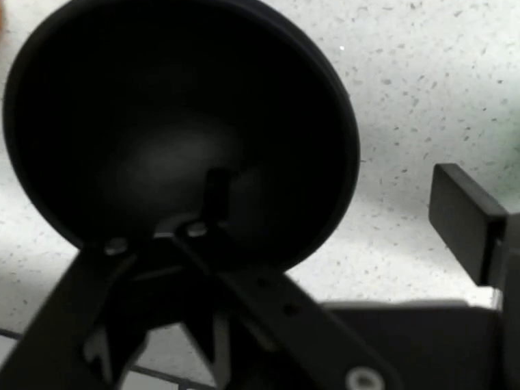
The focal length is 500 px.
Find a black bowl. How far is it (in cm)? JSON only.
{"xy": [143, 115], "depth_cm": 19.2}
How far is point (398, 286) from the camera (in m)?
0.273
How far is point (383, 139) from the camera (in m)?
0.226
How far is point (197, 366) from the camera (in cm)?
33.3
